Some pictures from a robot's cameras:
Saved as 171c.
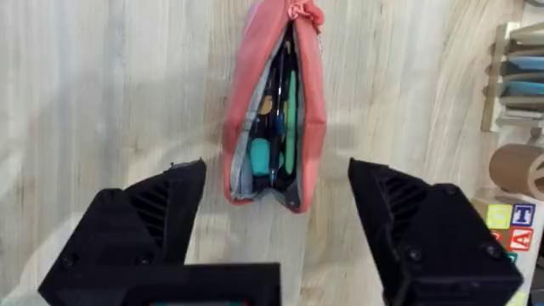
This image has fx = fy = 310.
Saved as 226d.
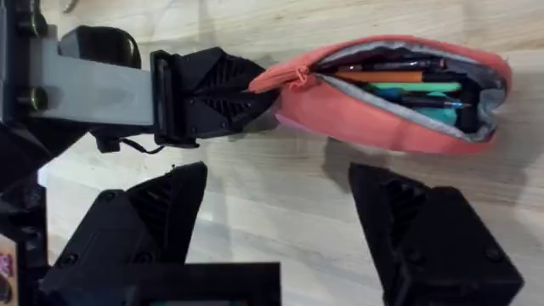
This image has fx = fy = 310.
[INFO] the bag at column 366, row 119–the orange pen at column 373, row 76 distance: 5.2 cm
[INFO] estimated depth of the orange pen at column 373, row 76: 28.9 cm
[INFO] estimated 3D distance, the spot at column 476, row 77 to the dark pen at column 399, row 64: 6.0 cm
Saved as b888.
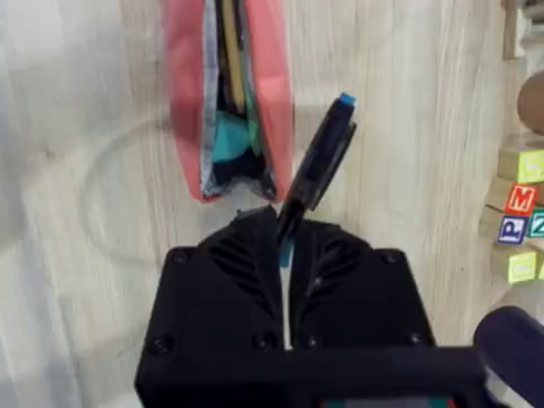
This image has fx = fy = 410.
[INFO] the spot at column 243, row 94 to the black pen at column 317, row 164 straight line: 15.4 cm
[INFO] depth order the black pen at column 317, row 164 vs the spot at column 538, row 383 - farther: The spot at column 538, row 383
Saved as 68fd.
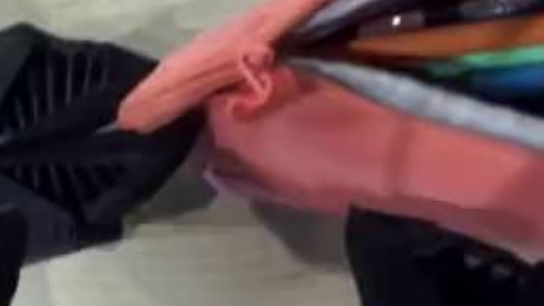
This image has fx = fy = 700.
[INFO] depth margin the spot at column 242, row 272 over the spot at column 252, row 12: 11.7 cm
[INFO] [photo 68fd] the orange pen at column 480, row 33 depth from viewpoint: 23.3 cm
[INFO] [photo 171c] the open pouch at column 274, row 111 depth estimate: 33.0 cm
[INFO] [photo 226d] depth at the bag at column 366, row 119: 26.3 cm
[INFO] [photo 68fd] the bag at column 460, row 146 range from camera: 20.0 cm
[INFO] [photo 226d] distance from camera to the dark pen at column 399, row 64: 27.6 cm
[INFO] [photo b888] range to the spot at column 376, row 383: 9.7 cm
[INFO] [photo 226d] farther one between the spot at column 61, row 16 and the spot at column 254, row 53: The spot at column 61, row 16
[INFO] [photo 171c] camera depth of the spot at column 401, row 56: 36.7 cm
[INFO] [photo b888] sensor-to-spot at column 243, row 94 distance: 32.3 cm
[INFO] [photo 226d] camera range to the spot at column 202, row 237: 48.1 cm
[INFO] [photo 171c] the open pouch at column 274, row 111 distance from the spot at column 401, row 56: 16.9 cm
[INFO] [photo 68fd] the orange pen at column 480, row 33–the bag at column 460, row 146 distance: 5.1 cm
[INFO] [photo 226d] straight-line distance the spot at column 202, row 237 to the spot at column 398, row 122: 35.5 cm
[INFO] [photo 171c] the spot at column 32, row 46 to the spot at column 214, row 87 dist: 20.0 cm
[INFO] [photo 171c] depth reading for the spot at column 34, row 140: 35.1 cm
